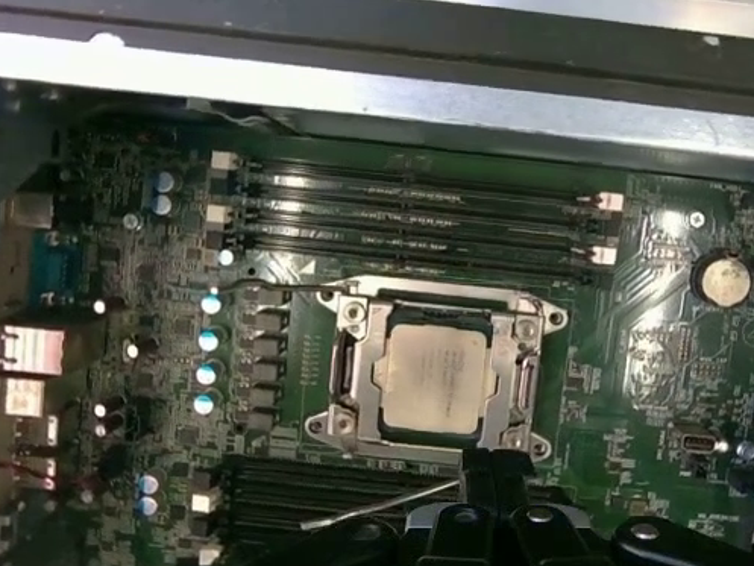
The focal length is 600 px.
Input: Jaw opening for the round coin battery at (718, 278), in cm?
Output: ~2.5cm
Input: How much distance separates the camera from the round coin battery at (718, 278), in cm?
Output: ~24.5cm
